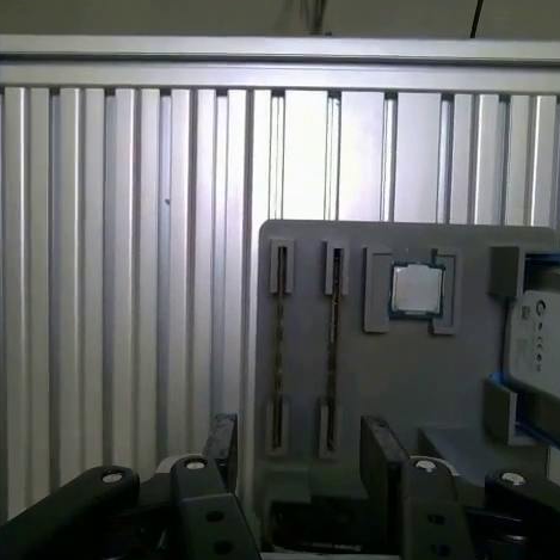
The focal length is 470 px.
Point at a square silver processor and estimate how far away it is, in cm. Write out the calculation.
Pixel: (417, 283)
Opposite edges: (417, 264), (417, 315)
Size in pixels = 315 - 264 = 51 px
True size ≈ 3.4 cm
Distance from the camera = focal length × true size / size in pixels = 470 × 3.4 / 51 = 31.3 cm
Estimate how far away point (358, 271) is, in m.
0.323
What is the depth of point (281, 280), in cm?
32.2
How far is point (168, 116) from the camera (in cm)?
33.3
